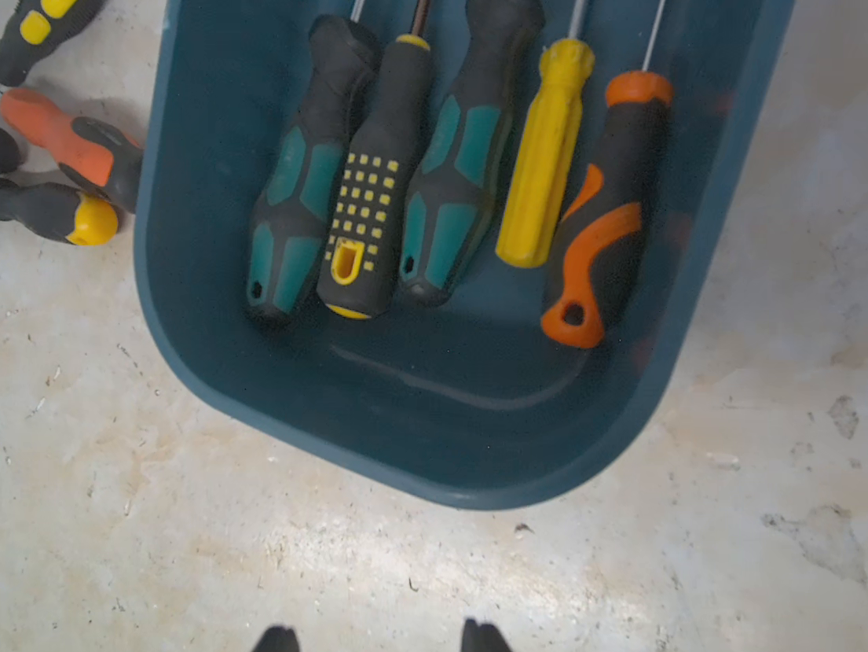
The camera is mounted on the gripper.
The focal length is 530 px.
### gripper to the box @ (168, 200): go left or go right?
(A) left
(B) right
A

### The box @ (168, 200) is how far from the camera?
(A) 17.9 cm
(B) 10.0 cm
A

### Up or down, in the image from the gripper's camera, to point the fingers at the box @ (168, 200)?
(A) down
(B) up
B

